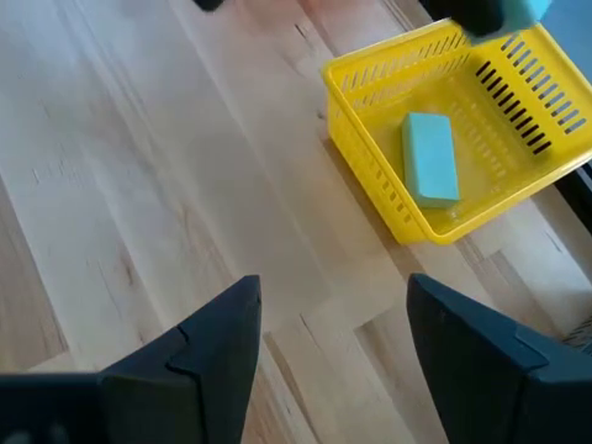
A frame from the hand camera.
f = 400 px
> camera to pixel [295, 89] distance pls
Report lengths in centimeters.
27.6
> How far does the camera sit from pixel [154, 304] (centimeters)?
21.4
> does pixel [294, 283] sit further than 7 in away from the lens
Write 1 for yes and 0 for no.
1
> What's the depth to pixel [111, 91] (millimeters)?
252
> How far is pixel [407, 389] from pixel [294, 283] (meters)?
0.086
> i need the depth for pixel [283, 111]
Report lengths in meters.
0.268
